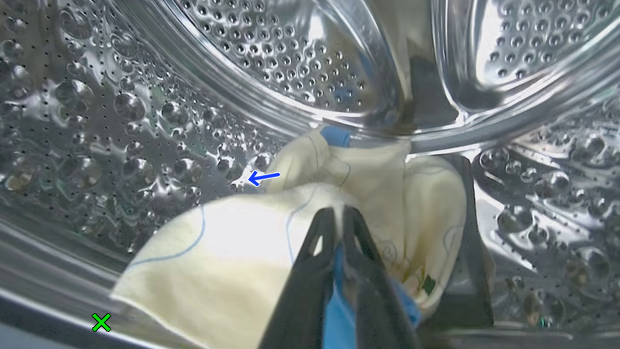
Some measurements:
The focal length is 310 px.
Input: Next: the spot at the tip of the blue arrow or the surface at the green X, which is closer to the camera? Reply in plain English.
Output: The surface at the green X is closer.
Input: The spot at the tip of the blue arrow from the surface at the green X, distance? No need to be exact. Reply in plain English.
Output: Straight line: 176 mm.
